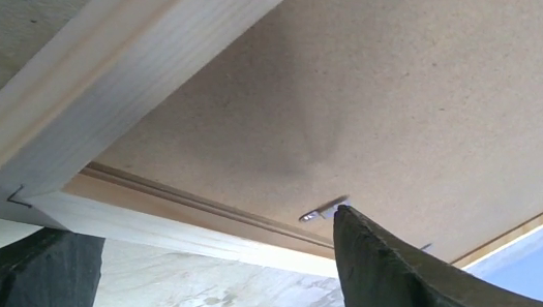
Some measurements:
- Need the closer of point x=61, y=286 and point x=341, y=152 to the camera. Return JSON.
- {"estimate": "point x=61, y=286"}
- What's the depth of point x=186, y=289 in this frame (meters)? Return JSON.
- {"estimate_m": 0.244}
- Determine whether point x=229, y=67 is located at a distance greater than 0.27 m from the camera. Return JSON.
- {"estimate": false}
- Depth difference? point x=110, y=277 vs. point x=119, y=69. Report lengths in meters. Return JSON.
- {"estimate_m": 0.113}
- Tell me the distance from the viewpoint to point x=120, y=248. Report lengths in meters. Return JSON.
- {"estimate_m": 0.175}
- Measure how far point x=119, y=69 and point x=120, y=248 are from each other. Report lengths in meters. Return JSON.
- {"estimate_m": 0.114}
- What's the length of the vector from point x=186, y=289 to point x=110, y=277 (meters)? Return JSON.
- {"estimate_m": 0.060}
